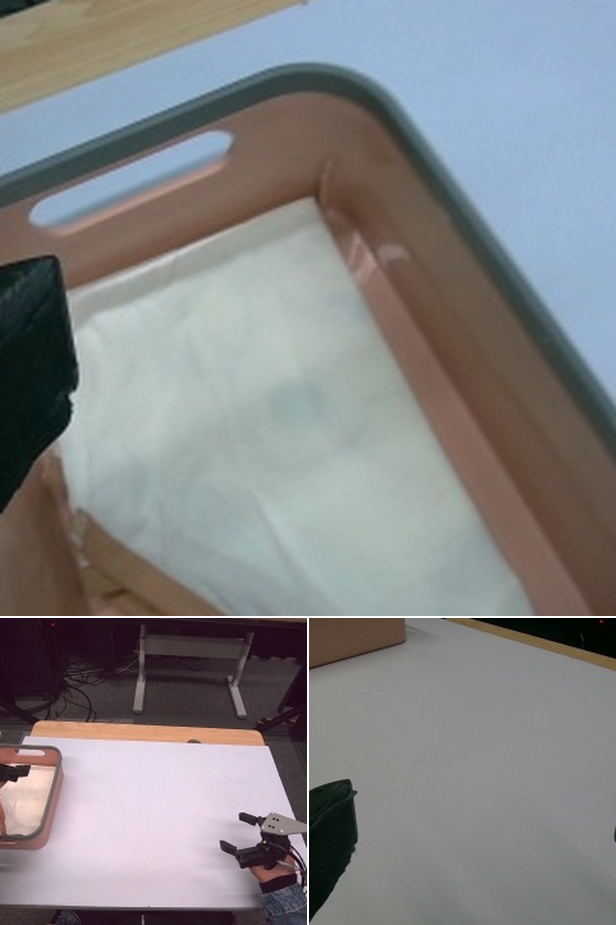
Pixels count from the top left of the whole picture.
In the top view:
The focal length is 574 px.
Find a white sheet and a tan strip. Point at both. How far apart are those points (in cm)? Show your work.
White sheet: pixel (240, 409), depth: about 24.8 cm
Tan strip: pixel (111, 566), depth: about 22.5 cm
Offset in the image plane: about 7.6 cm
Depth offset = 24.8 - 22.5 = 2.3 cm
Distance = sqrt(offset in the image plane^2 + depth offset^2) = sqrt(7.6^2 + 2.3^2) = 7.9 cm
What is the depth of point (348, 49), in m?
0.332
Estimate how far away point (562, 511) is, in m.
0.211
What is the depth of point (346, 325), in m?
0.261
